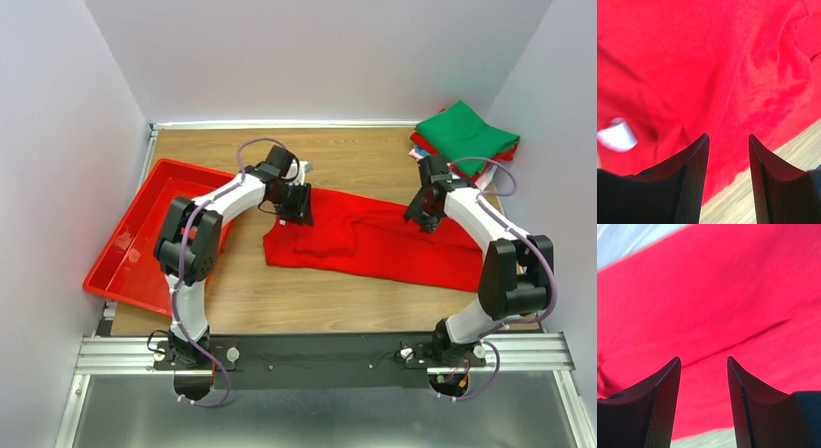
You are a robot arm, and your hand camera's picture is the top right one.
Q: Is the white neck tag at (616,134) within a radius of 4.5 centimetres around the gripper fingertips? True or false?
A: false
